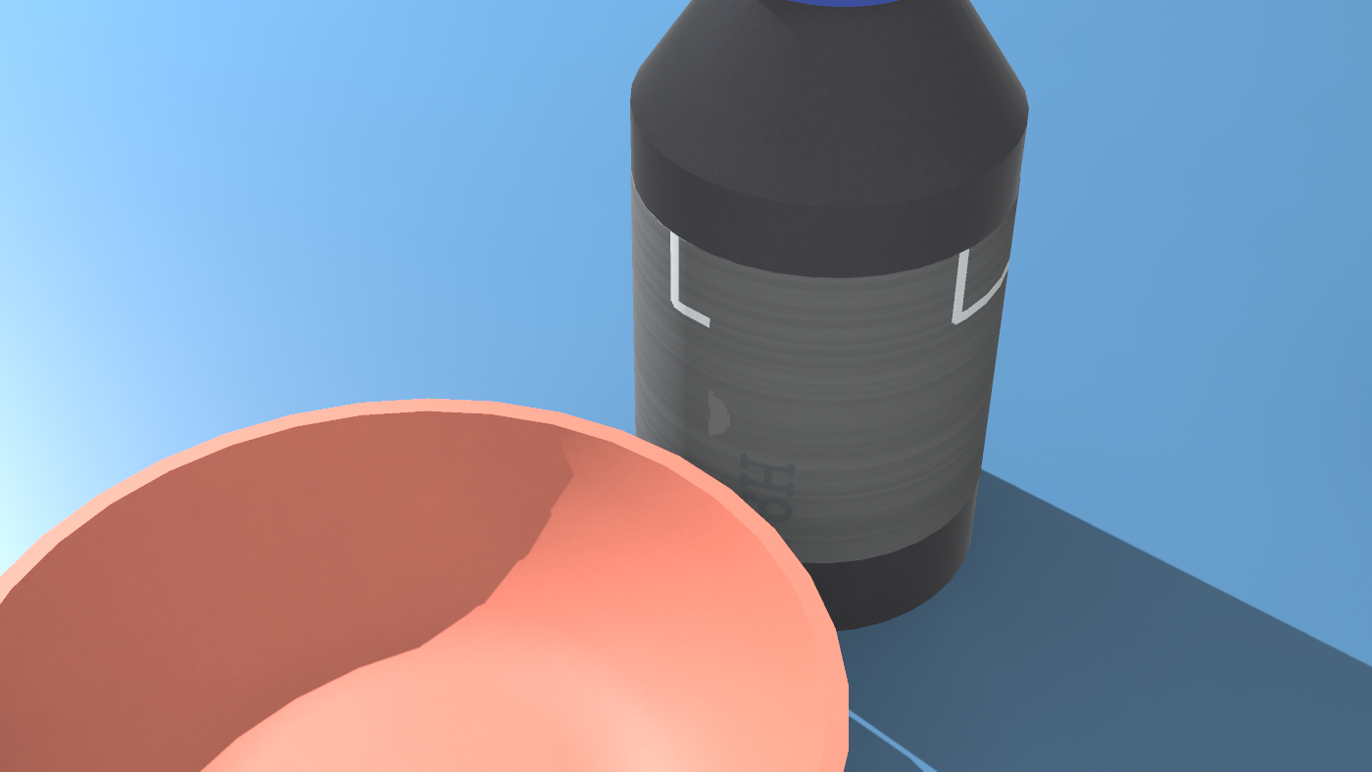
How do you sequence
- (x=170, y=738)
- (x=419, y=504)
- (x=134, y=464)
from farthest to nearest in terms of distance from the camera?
1. (x=134, y=464)
2. (x=419, y=504)
3. (x=170, y=738)

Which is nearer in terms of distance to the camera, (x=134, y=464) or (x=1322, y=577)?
(x=1322, y=577)

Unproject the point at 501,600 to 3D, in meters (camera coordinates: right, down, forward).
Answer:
(-0.028, 0.032, 0.285)

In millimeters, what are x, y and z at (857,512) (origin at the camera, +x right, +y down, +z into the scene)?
(25, 19, 276)

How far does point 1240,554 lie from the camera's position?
11.99 inches

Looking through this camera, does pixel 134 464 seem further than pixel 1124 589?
Yes

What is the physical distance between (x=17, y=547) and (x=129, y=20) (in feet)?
0.587

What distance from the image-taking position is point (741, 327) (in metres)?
0.257

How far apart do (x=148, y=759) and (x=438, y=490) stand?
5.8 centimetres

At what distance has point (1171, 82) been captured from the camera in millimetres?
422

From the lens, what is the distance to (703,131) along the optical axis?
247 mm

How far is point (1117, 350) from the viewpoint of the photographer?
1.136ft

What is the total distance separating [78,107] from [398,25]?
0.247ft

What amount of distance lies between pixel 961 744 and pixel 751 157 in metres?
0.093

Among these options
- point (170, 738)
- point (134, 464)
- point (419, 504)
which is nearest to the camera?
point (170, 738)

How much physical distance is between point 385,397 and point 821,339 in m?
0.108

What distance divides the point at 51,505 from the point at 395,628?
0.070m

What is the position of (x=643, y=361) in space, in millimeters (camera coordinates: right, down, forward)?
(-6, -4, 281)

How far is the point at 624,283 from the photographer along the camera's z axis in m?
0.362

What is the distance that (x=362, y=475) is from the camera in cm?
28.7

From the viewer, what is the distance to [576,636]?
0.920 feet

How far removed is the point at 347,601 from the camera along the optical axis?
285 millimetres
